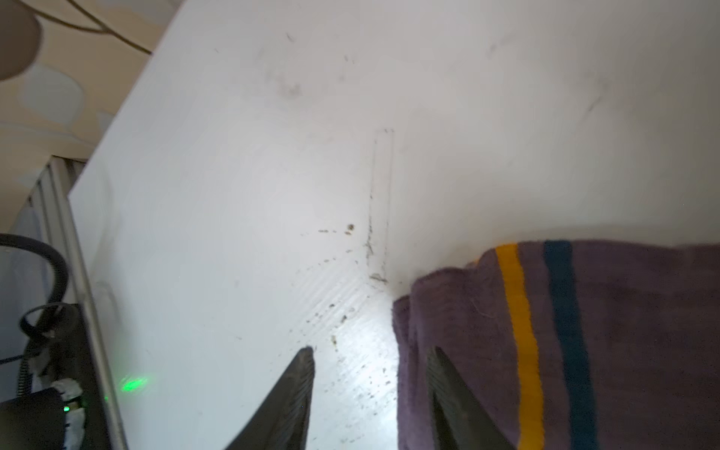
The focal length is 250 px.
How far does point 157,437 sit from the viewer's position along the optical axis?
0.658 feet

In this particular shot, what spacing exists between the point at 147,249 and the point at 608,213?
0.34m

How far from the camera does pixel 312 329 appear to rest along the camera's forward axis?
156mm

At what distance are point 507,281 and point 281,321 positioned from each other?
136 mm

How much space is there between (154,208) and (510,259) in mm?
297

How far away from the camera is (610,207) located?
0.11 m

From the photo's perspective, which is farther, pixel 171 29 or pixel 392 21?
pixel 171 29

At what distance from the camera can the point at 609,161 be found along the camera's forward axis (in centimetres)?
11.0

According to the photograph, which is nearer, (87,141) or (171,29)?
(171,29)

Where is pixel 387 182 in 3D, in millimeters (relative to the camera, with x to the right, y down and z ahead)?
(11, -20, 148)

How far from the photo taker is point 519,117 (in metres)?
0.13

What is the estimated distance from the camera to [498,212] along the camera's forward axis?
0.407 feet

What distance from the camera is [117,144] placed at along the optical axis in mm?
285

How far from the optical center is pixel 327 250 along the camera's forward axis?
0.16 m

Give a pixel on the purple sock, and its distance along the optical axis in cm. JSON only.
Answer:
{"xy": [584, 331], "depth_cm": 10.1}

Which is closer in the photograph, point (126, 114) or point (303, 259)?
point (303, 259)

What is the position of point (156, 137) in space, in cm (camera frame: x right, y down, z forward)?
(-21.5, -7.6, 25.4)

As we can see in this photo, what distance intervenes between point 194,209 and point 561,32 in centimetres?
27.1
